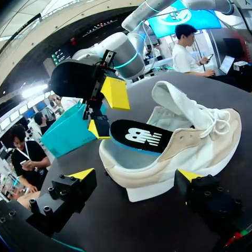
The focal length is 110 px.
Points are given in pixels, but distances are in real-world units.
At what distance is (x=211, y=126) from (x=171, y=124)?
0.234ft

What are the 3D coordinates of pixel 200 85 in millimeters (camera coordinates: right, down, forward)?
(352, -201, 421)

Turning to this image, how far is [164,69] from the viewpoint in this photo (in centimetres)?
418.7

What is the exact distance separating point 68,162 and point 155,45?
593.0cm

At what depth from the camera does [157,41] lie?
4.146 metres

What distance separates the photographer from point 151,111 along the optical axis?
1.395 feet

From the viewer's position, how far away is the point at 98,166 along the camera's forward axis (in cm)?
30.9

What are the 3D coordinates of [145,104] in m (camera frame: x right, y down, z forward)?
(0.089, -0.100, 0.511)

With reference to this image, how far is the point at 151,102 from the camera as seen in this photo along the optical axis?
0.499 metres

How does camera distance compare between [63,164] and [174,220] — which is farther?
[63,164]

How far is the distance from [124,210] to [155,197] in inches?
2.61

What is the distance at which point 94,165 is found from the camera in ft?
1.061

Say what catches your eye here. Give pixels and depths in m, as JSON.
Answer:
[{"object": "collar", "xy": [179, 135], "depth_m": 0.115}]

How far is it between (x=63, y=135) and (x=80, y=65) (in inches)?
14.81

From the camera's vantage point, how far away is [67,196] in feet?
0.169

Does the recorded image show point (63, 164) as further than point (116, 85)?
Yes

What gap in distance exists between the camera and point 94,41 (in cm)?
441.4

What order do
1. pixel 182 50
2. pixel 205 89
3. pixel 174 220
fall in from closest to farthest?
pixel 174 220 → pixel 205 89 → pixel 182 50
